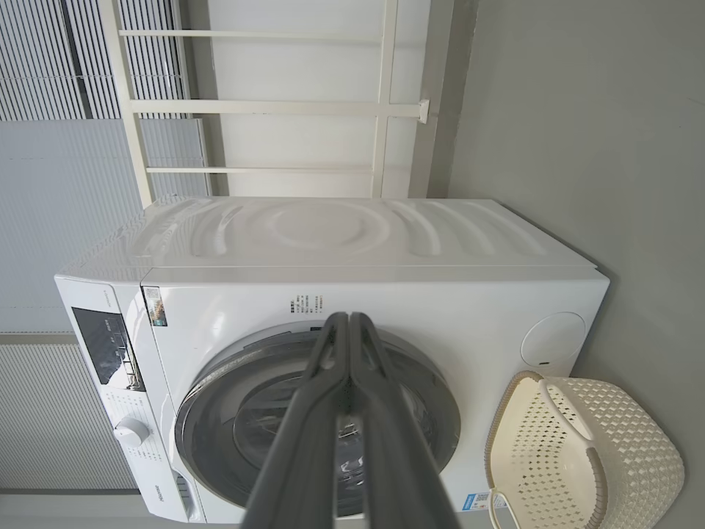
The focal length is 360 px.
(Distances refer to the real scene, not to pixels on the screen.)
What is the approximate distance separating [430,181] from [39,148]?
132.9 cm

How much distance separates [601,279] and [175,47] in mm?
1227

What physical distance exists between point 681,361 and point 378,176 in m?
0.879

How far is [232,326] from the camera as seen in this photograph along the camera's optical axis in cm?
49.3

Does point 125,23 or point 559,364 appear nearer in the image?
point 559,364

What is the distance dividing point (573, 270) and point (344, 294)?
0.333 meters

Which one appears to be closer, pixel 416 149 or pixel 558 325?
pixel 558 325

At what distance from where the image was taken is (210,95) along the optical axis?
110.5 cm

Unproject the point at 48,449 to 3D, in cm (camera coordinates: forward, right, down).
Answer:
(182.1, -164.5, 100.2)

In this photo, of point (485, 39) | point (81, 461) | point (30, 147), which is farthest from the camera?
point (81, 461)

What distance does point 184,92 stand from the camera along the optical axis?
1088 millimetres

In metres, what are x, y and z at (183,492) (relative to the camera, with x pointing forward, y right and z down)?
(0.672, -0.325, 0.440)

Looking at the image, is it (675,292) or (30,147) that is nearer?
(675,292)

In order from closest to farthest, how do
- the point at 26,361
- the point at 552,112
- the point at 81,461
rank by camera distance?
the point at 552,112, the point at 26,361, the point at 81,461

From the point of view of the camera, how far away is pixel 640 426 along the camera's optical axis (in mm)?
440

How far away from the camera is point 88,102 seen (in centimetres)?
112.7

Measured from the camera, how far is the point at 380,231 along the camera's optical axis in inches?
24.17

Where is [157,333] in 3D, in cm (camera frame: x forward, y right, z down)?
(49.5, -27.5, 9.7)

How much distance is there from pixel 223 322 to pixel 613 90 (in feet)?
2.141

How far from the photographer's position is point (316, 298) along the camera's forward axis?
0.483 m

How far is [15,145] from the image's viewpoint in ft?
3.781

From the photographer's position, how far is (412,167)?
1222 mm

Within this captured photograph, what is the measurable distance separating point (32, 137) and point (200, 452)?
1276mm
